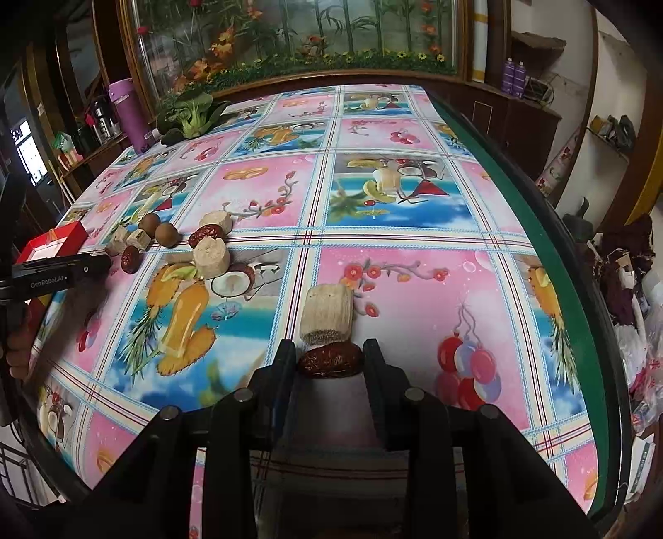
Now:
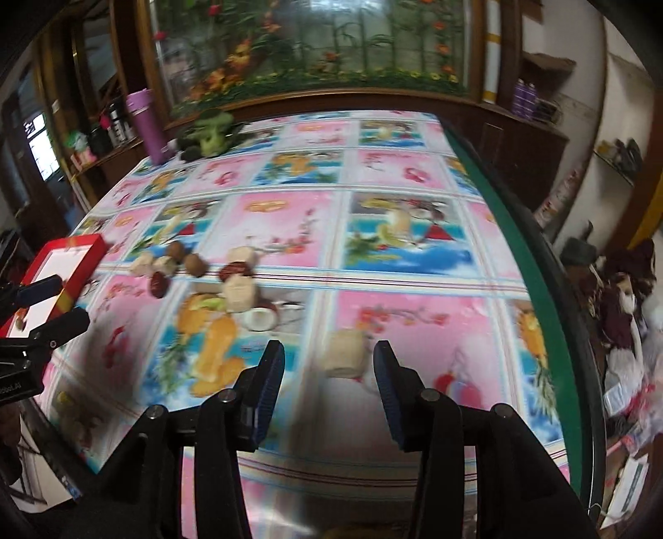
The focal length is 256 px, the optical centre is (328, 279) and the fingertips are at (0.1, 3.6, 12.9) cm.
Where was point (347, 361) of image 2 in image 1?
[330, 323]
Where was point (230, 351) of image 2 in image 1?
[200, 321]
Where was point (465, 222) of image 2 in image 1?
[459, 179]
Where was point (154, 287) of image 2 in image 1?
[125, 262]
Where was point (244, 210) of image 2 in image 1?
[222, 179]
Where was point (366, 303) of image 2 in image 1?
[352, 259]
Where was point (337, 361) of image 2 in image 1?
[318, 323]
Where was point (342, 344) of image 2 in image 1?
[323, 304]
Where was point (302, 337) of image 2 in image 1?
[278, 299]
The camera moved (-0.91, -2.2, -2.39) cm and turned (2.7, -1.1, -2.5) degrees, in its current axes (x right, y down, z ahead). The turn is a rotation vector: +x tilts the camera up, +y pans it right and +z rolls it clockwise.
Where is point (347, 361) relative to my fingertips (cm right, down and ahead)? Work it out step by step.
Same point in image 1: (330, 323)
Lens distortion: too large to triangulate
Depth by eye ≈ 13.8 cm
Right of the camera ≈ 1.1 cm
Down from the camera ≈ 4.6 cm
From the fingertips = (right, down, depth) − fingertips = (1.1, 4.6, 13.8) − (0.1, 3.6, 12.9) = (1.0, 1.0, 0.9) cm
Would closing now pinch that exact spot? maybe
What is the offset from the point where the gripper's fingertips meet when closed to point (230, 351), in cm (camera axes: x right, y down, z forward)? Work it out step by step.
Same point in image 1: (200, 321)
Lens distortion: too large to triangulate
Depth by eye ≈ 16.9 cm
Right of the camera ≈ -7.0 cm
Down from the camera ≈ 5.2 cm
From the fingertips = (right, down, depth) − fingertips = (-7.0, 5.2, 16.9) − (0.1, 3.6, 12.9) = (-7.1, 1.6, 4.0) cm
Would closing now pinch that exact spot? no
